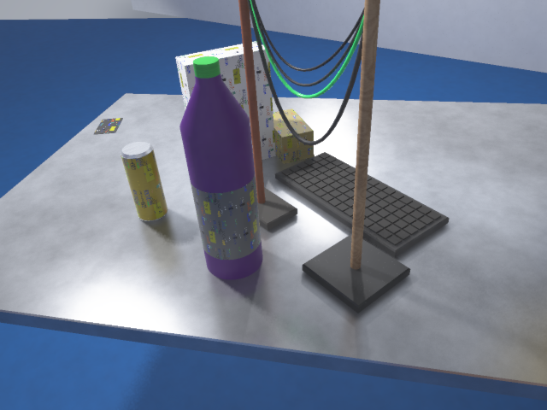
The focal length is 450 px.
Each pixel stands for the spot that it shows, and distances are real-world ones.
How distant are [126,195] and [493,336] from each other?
0.663m

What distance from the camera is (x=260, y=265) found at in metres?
0.688

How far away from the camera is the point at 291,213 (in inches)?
30.61

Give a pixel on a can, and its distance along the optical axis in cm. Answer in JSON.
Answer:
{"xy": [144, 180], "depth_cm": 74.6}

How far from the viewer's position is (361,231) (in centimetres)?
61.1

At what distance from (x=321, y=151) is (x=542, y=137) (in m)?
0.469

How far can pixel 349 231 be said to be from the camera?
0.743 metres

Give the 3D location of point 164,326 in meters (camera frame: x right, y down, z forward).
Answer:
(-0.146, 0.163, 0.605)

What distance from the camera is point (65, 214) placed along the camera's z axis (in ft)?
2.724

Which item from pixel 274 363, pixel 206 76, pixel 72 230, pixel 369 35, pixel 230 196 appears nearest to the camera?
pixel 369 35

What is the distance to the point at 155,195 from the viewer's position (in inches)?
30.36

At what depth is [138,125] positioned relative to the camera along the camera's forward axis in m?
1.125

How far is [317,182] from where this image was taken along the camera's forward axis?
0.840 m

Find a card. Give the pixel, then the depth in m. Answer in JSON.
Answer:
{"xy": [108, 125], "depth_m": 1.133}

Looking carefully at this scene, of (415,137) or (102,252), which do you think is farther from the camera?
(415,137)

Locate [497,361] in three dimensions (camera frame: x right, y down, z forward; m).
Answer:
(0.264, 0.185, 0.533)

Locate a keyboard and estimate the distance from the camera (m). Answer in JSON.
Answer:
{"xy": [384, 206], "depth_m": 0.766}

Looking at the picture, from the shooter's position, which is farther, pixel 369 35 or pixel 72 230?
pixel 72 230

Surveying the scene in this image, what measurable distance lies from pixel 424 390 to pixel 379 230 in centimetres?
81.7

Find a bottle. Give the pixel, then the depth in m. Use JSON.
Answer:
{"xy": [221, 174], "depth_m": 0.563}

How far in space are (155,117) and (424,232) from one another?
75.3 centimetres
